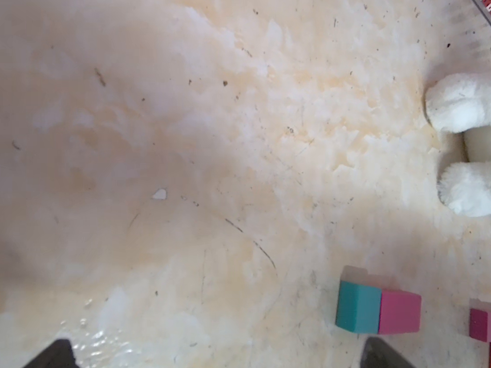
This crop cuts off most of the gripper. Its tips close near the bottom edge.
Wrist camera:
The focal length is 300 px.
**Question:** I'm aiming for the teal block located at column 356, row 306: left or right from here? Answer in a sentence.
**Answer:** Relative to my fingers, the teal block located at column 356, row 306 is on my right.

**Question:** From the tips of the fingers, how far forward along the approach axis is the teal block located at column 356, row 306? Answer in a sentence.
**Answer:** The teal block located at column 356, row 306 lies ahead of the gripper tips, along the gripper axis, by 8.5 cm.

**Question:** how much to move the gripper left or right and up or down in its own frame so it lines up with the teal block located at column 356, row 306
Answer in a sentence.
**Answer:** It's 9.7 cm right and 7.3 cm down in the gripper's frame.

